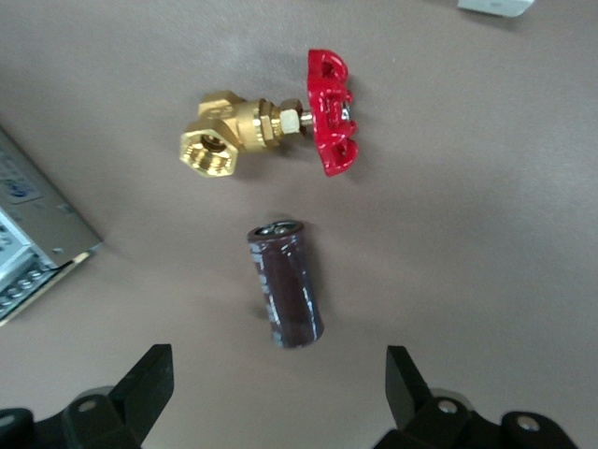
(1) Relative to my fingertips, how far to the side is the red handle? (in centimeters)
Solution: 2 cm to the right.
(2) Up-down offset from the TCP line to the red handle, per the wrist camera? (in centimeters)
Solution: 11 cm up.
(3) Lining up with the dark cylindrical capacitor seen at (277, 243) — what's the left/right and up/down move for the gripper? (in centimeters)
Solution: 0 cm to the left / 5 cm up.
